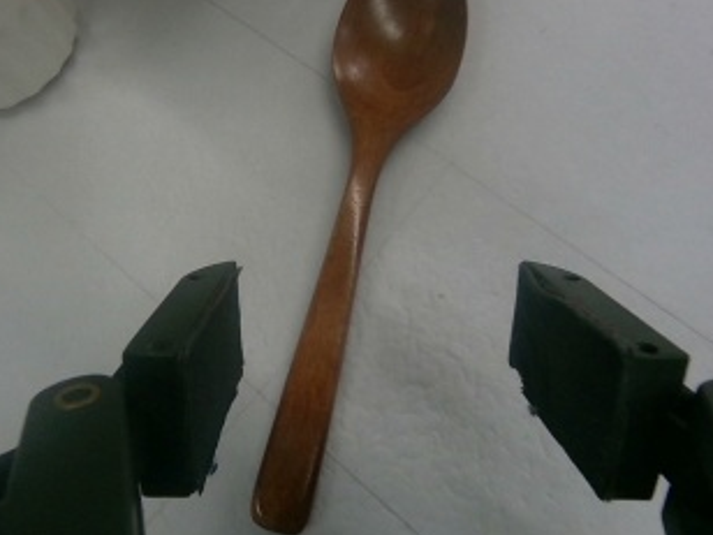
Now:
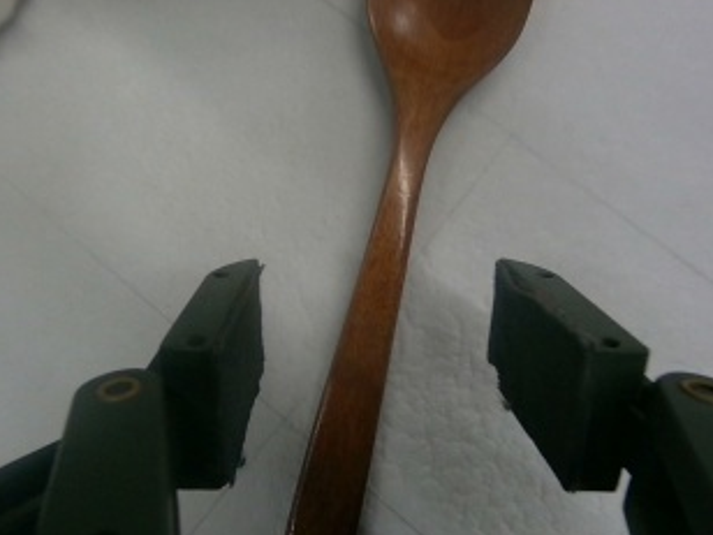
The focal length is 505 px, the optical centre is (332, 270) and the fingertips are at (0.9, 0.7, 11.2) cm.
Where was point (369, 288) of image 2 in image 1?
[329, 279]
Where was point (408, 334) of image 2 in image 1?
[365, 322]
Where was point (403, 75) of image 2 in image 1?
[359, 115]
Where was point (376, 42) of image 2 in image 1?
[339, 92]
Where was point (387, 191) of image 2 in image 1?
[344, 202]
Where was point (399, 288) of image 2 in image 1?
[353, 280]
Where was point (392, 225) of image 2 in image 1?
[347, 228]
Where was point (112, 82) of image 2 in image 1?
[132, 123]
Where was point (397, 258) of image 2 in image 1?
[351, 254]
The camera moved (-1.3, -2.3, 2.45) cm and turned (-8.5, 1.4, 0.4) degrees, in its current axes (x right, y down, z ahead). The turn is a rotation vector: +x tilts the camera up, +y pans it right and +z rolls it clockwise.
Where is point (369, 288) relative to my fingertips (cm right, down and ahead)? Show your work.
Match in image 1: (329, 279)
Lens distortion: small
Corrected for the turn = (329, 279) rotated by (8.5, -1.4, -0.4) degrees = (316, 204)
Shift in y = 204 - 288 = -84 px
Pixels from centre = 204 - 270 = -66 px
Depth = (focal length · move down - pixels from centre · move ahead) / shift = (505 · (-2.3) - (-66) · 2.45) / (-84) = (-1161.5 - (-161.7)) / (-84) = -999.8 / (-84) = 11.9 cm
Right of the camera = (x - centre x) · depth / focal length = (369 - 332) · 11.9 / 505 = 0.9 cm
Down from the camera = (y - centre y) · depth / focal length = (288 - 270) · 11.9 / 505 = 0.4 cm
From the fingertips = (right, down, depth) - fingertips = (0.9, 0.4, 11.9) - (0.9, 0.7, 11.2) = (0.0, -0.3, 0.7) cm
Between the fingers? maybe
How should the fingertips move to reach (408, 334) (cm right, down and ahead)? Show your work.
Match in image 1: (365, 322)
Lens distortion: small
Corrected for the turn = (365, 322) rotated by (8.5, -1.4, -0.4) degrees = (353, 247)
Shift in y = 247 - 334 = -87 px
Pixels from centre = 247 - 270 = -23 px
Depth = (focal length · move down - pixels from centre · move ahead) / shift = (505 · (-2.3) - (-23) · 2.45) / (-87) = (-1161.5 - (-56.35)) / (-87) = -1105.15 / (-87) = 12.7 cm
Right of the camera = (x - centre x) · depth / focal length = (408 - 332) · 12.7 / 505 = 1.9 cm
Down from the camera = (y - centre y) · depth / focal length = (334 - 270) · 12.7 / 505 = 1.6 cm
From the fingertips = (right, down, depth) - fingertips = (1.9, 1.6, 12.7) - (0.9, 0.7, 11.2) = (1.0, 0.9, 1.5) cm
Between the fingers? maybe
